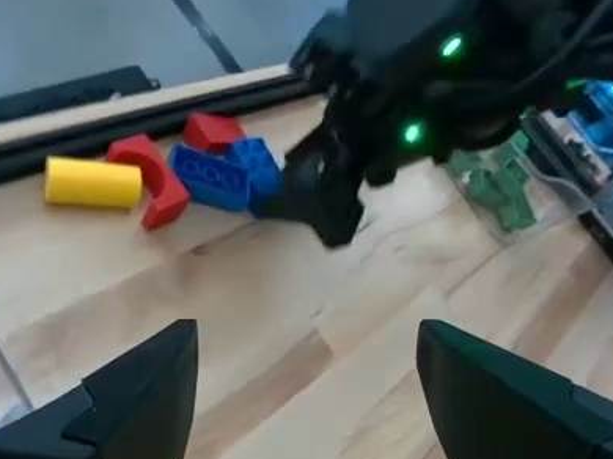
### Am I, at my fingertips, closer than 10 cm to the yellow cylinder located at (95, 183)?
nope

